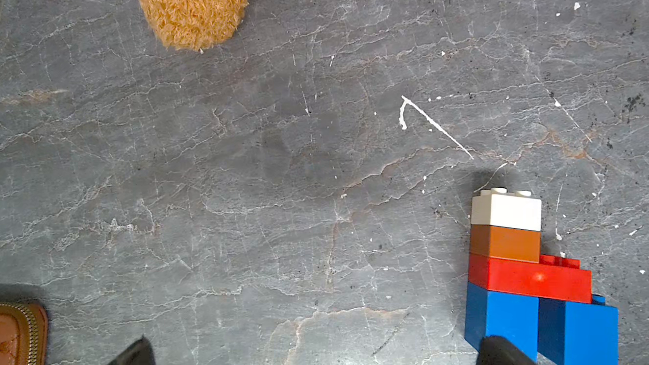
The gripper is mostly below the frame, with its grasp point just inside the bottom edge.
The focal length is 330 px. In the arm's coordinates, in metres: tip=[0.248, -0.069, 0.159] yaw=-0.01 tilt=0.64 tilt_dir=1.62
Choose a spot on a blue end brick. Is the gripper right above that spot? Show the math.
Blue end brick: at (499, 313)
Where the gripper would land: (328, 287)
Offset right in the picture ≈ 0.106 m
Offset up in the picture ≈ -0.010 m
Picture right, in the arm's axes = (cos(yaw), sin(yaw)) = (cos(-0.01), sin(-0.01)) = (1.000, -0.010)
Picture up, in the arm's axes = (-sin(yaw), cos(yaw)) = (0.010, 1.000)
Move = offset right × picture right + offset up × picture up = 0.106 × (1.000, -0.010) + (-0.010) × (0.010, 1.000) = (0.106, -0.011) m
Target = tip + move = (0.248, -0.069) + (0.106, -0.011) = (0.354, -0.080) m
Distance to move = √(0.106² + (-0.011)²) = 0.107 m
Lined up (within 0.02 m)? 0.107 ≥ 0.02, so no
